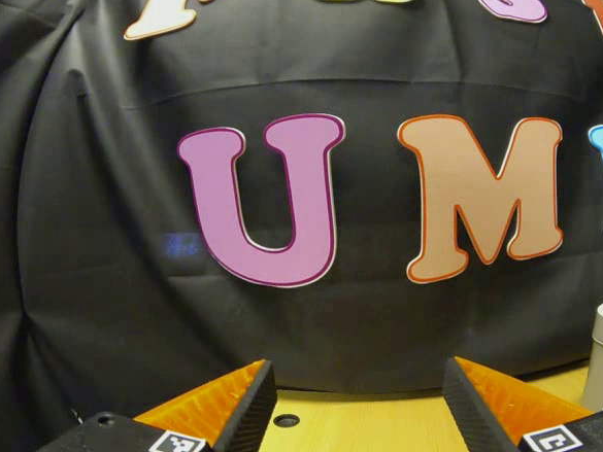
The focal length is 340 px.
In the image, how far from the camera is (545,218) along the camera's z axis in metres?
0.467

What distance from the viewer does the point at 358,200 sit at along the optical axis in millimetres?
496

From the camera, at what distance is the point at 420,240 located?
492 millimetres

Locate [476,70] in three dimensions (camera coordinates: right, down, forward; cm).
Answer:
(30.2, -32.1, 46.8)

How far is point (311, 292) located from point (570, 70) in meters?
0.733

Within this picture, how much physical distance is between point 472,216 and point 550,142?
233 mm

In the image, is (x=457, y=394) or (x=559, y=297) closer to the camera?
(x=457, y=394)

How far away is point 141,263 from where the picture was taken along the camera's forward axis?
0.547 metres

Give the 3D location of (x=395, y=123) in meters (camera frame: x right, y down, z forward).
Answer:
(0.144, -0.185, 0.481)

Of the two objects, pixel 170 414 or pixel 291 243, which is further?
pixel 291 243

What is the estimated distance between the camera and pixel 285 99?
50.2cm

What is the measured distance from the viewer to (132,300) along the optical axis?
0.532 meters

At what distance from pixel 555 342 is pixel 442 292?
277 millimetres

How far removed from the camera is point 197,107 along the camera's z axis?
0.526 m

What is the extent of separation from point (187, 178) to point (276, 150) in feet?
0.606

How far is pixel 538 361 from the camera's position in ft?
1.543

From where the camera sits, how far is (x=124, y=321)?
1.701 ft

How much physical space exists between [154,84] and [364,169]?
44.1 cm

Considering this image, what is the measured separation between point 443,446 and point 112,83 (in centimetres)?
95.4

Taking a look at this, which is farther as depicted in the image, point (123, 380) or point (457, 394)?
point (123, 380)

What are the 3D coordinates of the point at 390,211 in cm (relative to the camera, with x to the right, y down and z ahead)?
(13.6, -2.5, 49.3)
